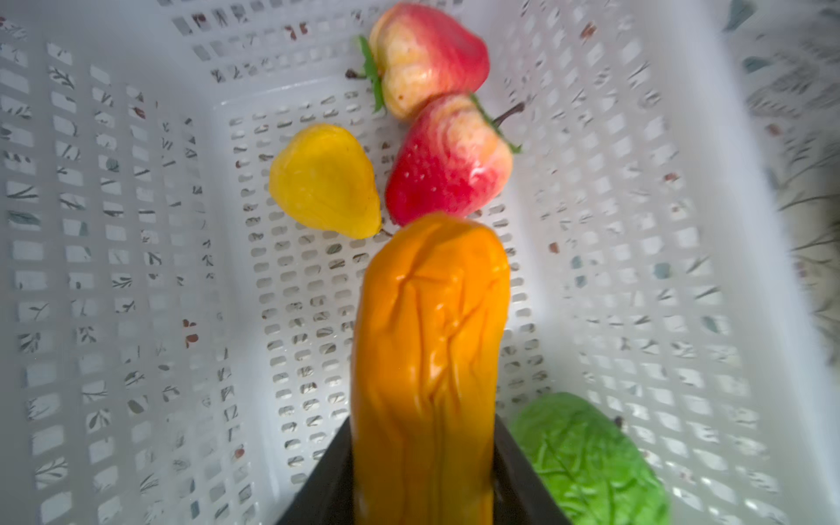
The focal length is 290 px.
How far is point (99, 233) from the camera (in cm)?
12.9
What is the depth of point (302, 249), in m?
0.193
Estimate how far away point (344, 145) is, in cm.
14.7
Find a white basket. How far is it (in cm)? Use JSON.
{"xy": [159, 425], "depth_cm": 13.4}
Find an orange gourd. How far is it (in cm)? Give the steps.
Position in the image: (435, 290)
Endpoints: (352, 365), (496, 376)
Span in pixels = √((496 - 352)² + (376 - 365)²) = 144 px
Actual span ≈ 3.3 cm
Depth = focal length · actual span / span in pixels = 290 · 3.3 / 144 = 6.6 cm
